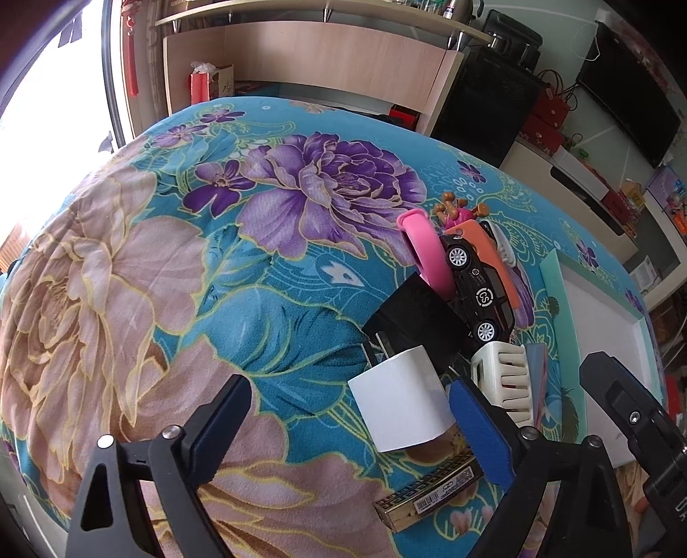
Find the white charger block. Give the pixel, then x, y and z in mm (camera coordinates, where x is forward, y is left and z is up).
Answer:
(399, 404), at (106, -22, -43)

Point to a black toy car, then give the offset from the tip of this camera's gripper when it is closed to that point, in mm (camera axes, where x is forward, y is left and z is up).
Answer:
(481,288), offset (-2, -71, 43)

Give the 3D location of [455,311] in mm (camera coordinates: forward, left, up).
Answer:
(146, -63, -5)

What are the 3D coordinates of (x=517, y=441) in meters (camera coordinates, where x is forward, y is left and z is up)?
(0.061, -0.052, -0.043)

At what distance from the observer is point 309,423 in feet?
0.409

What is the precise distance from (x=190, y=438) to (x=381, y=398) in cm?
8.1

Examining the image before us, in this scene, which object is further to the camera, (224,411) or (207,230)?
(207,230)

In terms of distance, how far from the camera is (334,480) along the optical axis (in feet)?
0.363

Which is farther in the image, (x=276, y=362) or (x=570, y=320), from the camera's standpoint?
(x=570, y=320)

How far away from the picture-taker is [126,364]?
0.114 meters

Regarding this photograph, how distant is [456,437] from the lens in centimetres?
13.5

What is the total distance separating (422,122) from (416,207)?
103.6 cm

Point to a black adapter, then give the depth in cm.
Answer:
(412, 318), 13.8 cm

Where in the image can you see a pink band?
(425,253)

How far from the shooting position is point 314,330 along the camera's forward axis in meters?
0.152

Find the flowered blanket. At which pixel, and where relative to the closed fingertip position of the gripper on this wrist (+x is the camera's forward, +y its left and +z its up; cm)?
(141, 275), offset (1.2, 14.4, 5.4)

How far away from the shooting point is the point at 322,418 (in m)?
0.127

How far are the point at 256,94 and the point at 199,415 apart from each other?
1.577m

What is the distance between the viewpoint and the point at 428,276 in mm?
148

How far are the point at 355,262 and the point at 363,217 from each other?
0.167 feet

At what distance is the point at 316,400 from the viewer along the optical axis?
0.430 ft

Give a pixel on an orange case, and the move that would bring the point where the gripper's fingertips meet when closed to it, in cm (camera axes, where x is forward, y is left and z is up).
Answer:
[493,258], offset (2.6, -9.8, 6.5)

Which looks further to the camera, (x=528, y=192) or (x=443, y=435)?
(x=528, y=192)
